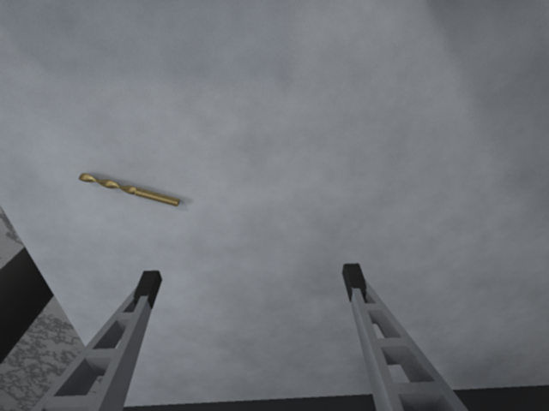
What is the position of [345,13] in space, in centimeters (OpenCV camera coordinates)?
(4.4, -12.1, 19.8)

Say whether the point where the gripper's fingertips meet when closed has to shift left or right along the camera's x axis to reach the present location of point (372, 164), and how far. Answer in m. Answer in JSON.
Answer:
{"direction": "right", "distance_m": 0.089}

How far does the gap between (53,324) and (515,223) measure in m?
1.640

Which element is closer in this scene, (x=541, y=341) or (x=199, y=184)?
(x=199, y=184)

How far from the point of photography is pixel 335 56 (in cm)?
21.0

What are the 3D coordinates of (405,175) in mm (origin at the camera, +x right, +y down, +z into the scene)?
(106, -25, 256)

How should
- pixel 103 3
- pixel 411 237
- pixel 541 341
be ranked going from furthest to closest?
pixel 541 341 → pixel 411 237 → pixel 103 3

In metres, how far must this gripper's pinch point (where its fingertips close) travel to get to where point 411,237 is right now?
0.198

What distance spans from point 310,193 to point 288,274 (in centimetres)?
9.2

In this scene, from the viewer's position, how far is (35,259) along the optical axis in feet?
0.971

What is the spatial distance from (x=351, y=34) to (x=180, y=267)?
9.53 inches

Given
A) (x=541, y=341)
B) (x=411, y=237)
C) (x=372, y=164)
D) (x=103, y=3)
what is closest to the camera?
(x=103, y=3)

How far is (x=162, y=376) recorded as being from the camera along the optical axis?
0.395 m

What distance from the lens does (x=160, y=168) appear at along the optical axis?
250mm

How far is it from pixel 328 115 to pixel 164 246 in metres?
0.184

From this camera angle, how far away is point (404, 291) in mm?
324

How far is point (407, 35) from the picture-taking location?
0.205 m

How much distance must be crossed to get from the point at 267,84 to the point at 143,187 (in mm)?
130

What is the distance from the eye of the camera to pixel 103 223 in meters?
0.276

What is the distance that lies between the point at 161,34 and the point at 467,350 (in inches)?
17.70

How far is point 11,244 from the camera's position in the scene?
111.8 cm

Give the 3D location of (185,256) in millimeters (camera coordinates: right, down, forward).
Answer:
(-83, 48, 296)

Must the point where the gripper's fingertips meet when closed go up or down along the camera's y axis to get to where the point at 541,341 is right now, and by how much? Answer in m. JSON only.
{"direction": "down", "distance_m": 0.129}

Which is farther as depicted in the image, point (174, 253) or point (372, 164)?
point (174, 253)

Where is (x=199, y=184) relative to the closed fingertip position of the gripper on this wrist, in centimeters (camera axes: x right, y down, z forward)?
(-5.1, -4.8, 11.3)

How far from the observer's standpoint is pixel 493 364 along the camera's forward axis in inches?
15.40
